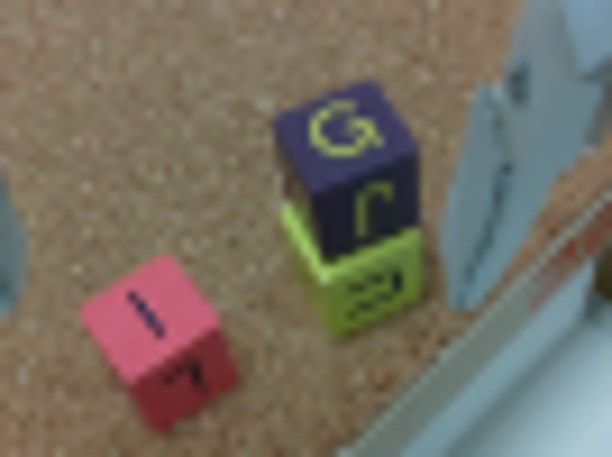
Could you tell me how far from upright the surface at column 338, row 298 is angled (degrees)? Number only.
3
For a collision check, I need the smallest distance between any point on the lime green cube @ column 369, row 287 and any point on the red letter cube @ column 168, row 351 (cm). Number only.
3.0
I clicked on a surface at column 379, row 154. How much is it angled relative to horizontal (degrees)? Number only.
3
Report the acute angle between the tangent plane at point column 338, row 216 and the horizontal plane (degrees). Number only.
86
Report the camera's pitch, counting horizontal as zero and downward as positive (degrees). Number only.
53
